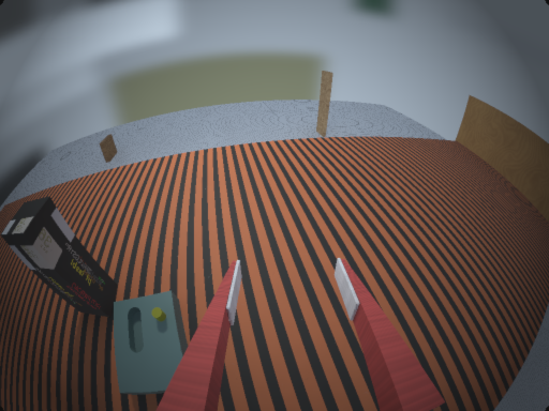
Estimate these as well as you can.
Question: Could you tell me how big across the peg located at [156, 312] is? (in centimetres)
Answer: about 1.1cm

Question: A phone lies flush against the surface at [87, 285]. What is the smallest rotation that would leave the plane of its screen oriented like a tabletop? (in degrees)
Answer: about 90°

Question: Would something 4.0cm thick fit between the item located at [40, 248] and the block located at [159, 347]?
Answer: no

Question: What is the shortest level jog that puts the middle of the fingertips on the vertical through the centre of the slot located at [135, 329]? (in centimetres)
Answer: about 15.0cm

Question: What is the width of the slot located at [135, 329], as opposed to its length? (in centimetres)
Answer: about 1.7cm

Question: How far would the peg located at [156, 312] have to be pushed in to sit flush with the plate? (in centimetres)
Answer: about 1.1cm

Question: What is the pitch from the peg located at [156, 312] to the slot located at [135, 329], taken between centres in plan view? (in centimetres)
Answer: about 3.3cm

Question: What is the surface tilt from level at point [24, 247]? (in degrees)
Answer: about 90°

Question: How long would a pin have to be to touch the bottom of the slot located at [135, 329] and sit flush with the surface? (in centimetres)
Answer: about 1.1cm

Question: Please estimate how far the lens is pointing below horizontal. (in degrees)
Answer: about 41°

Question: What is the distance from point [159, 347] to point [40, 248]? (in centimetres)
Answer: about 13.7cm

